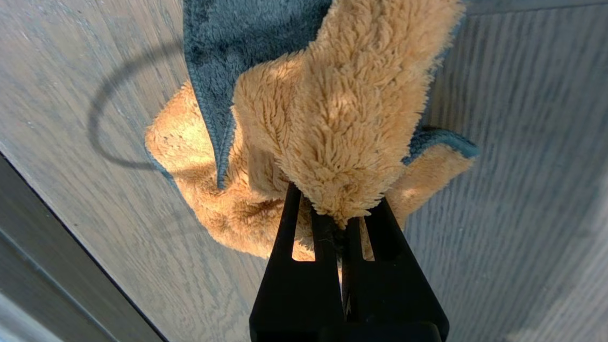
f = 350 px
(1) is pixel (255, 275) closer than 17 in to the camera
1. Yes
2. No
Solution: 1. Yes
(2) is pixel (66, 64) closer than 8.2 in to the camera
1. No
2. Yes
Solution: 2. Yes
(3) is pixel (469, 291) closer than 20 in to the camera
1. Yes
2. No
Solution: 1. Yes
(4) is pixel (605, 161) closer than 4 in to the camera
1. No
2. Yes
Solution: 1. No
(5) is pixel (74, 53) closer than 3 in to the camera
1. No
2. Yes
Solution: 1. No
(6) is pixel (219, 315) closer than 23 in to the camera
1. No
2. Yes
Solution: 2. Yes
